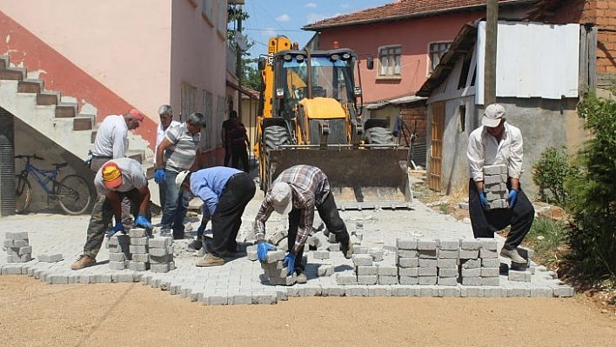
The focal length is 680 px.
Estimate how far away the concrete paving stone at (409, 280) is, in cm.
725.0
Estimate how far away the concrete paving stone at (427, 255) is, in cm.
719.9
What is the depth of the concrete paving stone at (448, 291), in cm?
710.9
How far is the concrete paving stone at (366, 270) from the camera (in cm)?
722.7
